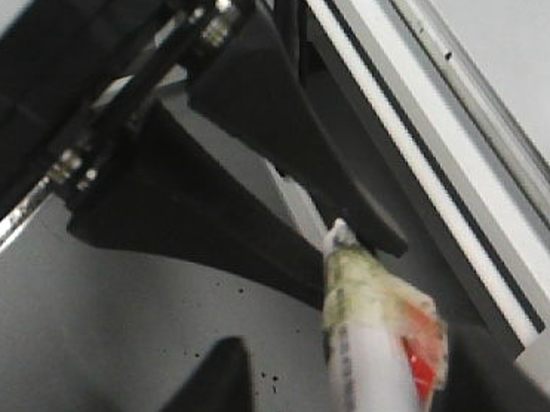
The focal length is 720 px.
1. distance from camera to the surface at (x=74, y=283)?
46.2 in
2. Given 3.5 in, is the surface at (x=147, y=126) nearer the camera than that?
no
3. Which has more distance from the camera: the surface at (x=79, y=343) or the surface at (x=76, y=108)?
the surface at (x=79, y=343)
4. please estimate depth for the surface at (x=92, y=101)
5.9 in
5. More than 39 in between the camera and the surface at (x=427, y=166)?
no
